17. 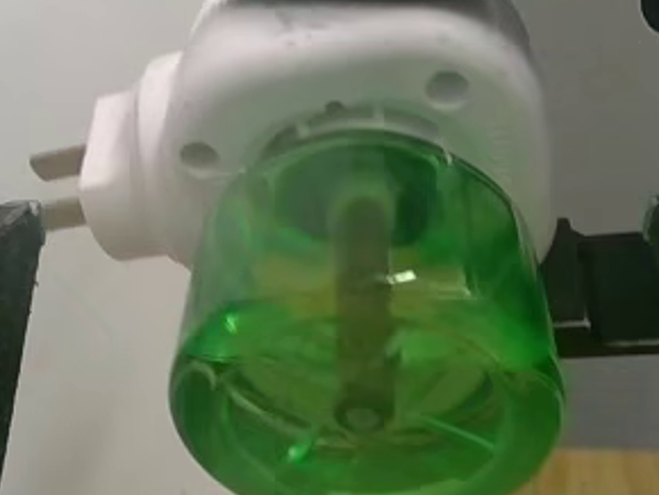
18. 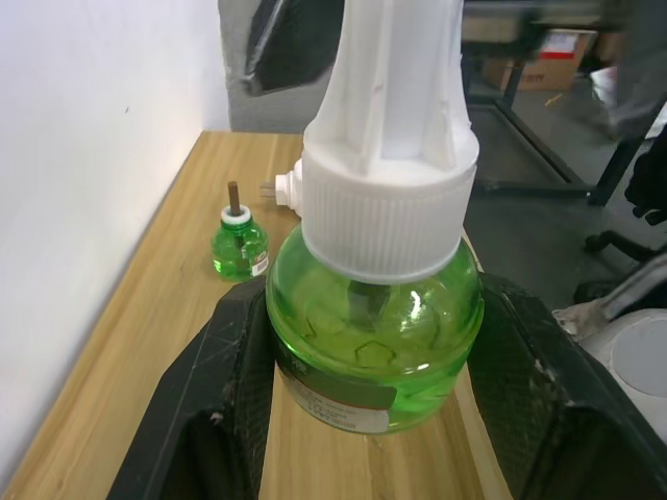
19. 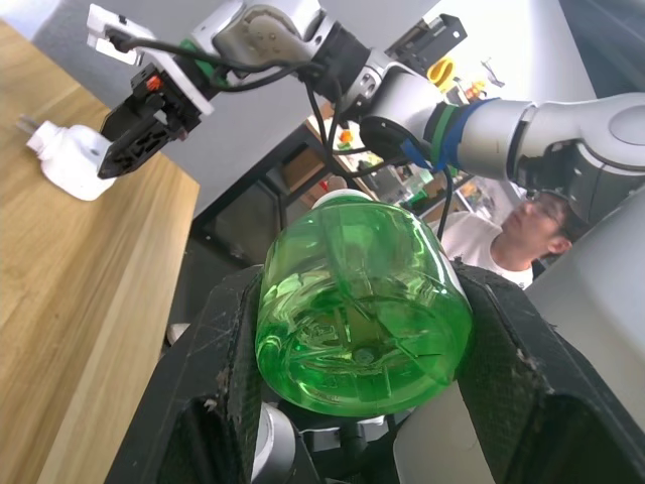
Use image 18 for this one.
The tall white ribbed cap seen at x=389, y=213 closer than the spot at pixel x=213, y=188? Yes
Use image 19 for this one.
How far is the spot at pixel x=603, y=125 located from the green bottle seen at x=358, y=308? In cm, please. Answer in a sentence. The 3D distance between the spot at pixel x=603, y=125 and the green bottle seen at x=358, y=308 comes to 27.9 cm.
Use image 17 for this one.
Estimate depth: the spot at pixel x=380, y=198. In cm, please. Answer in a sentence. The spot at pixel x=380, y=198 appears at a camera distance of 9.9 cm.
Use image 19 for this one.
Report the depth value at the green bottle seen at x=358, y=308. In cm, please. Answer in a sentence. From where the picture was taken, the green bottle seen at x=358, y=308 is about 7.1 cm away.
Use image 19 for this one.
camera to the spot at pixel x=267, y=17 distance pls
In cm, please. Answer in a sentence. The distance between the lens and the spot at pixel x=267, y=17 is 29.6 cm.
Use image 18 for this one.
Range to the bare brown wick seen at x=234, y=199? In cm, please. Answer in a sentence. The bare brown wick seen at x=234, y=199 lies at roughly 29.6 cm from the camera.
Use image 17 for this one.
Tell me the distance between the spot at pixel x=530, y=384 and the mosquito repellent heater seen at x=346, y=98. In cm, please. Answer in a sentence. distance from the spot at pixel x=530, y=384 to the mosquito repellent heater seen at x=346, y=98 is roughly 3.8 cm
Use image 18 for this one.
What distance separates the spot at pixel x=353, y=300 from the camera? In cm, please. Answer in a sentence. Judging by eye, the spot at pixel x=353, y=300 is 6.7 cm from the camera.
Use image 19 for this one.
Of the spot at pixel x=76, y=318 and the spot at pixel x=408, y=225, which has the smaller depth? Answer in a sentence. In the comparison between the spot at pixel x=76, y=318 and the spot at pixel x=408, y=225, the closer to the camera is the spot at pixel x=408, y=225.
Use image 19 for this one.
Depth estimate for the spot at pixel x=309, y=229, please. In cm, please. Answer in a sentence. The spot at pixel x=309, y=229 is at a depth of 8.6 cm.
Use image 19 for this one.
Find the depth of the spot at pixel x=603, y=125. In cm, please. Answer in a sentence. The depth at the spot at pixel x=603, y=125 is 26.3 cm.
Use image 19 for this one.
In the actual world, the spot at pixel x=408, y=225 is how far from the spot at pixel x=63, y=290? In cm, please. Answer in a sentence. The segment joining the spot at pixel x=408, y=225 and the spot at pixel x=63, y=290 has a length of 30.0 cm.
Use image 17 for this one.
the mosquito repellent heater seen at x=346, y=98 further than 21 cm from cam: No
